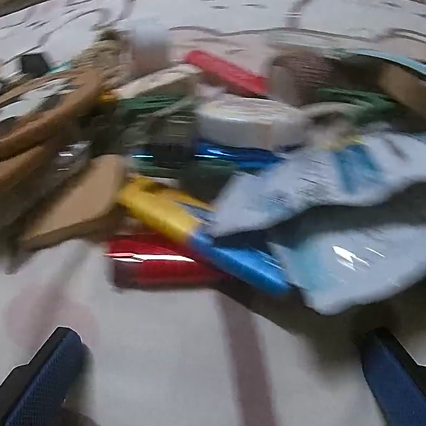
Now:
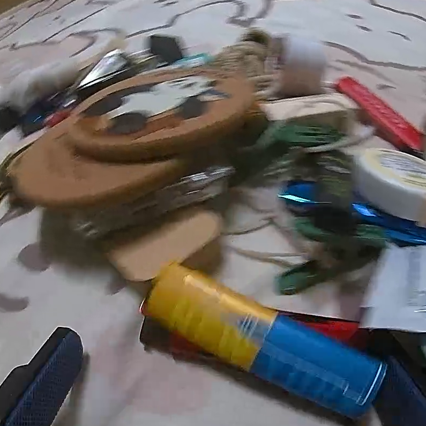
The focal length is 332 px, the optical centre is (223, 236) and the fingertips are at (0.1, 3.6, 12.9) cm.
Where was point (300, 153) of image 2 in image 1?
[152, 119]
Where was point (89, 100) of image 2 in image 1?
out of view
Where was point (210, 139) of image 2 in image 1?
[66, 122]
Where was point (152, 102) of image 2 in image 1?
[20, 107]
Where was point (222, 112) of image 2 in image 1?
[75, 98]
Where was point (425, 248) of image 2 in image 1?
[271, 165]
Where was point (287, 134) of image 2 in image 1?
[134, 105]
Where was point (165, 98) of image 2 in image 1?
[30, 101]
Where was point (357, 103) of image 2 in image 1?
[203, 69]
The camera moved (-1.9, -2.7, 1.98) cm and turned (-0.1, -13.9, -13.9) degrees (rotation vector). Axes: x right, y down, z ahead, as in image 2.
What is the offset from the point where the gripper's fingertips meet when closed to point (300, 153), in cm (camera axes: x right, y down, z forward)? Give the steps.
Match in image 1: (152, 119)
Lens distortion: too large to triangulate
Depth ≈ 15.5 cm
Right of the camera ≈ 3.8 cm
Down from the camera ≈ -4.0 cm
From the fingertips = (right, down, depth) − fingertips = (3.8, -4.0, 15.5) − (0.1, 3.6, 12.9) = (3.7, -7.6, 2.6) cm
Would the fingertips close on that exact spot? no
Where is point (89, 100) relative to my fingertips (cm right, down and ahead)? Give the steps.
Match in image 1: out of view, so can't triangulate
Depth ≈ 16.5 cm
Right of the camera ≈ -7.6 cm
Down from the camera ≈ -7.7 cm
From the fingertips = (right, down, depth) − fingertips = (-7.6, -7.7, 16.5) − (0.1, 3.6, 12.9) = (-7.7, -11.3, 3.6) cm
Would the fingertips close on that exact spot? no
